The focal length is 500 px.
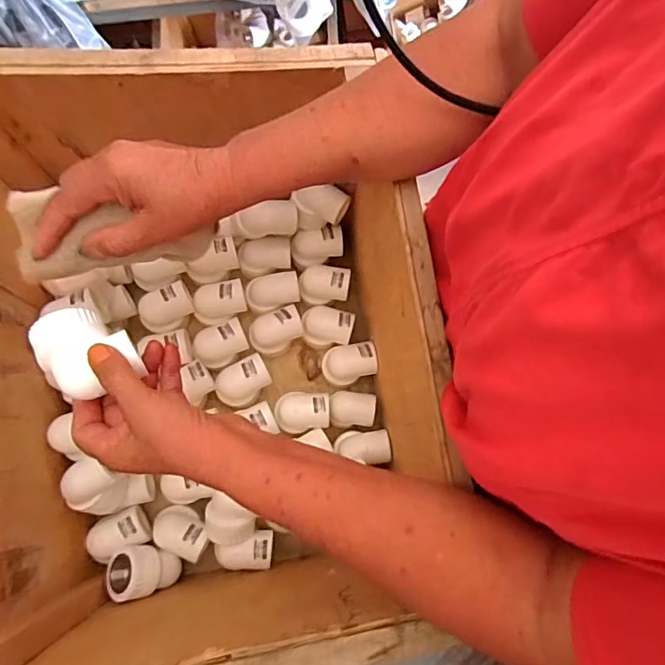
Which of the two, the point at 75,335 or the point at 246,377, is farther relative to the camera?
the point at 246,377

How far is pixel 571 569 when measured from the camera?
0.746ft

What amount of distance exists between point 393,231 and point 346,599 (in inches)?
10.65

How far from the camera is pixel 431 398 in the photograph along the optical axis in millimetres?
334

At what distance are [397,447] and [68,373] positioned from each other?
28.4 centimetres

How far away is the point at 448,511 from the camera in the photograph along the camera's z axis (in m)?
0.276

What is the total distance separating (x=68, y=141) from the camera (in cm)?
43.3

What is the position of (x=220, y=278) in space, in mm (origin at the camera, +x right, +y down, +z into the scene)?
(-118, -57, 556)

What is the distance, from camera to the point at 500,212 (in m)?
0.241

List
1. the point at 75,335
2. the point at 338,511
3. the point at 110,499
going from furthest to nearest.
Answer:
the point at 110,499 > the point at 75,335 > the point at 338,511

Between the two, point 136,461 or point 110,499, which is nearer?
point 136,461

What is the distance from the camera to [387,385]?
490 millimetres

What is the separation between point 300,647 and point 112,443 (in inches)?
6.66

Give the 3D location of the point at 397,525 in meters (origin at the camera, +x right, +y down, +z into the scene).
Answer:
(0.038, 0.110, 0.274)

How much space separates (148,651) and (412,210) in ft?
1.106

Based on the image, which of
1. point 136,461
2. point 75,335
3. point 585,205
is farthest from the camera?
point 75,335

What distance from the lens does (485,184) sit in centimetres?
25.5

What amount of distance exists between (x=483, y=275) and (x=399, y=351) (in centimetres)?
15.6

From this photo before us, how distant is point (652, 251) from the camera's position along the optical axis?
0.158 m

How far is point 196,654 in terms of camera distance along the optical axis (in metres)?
0.295

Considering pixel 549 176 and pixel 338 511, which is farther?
pixel 338 511

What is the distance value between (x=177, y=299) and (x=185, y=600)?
279 mm

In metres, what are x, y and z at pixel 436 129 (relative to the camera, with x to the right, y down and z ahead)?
(0.070, -0.133, 0.327)
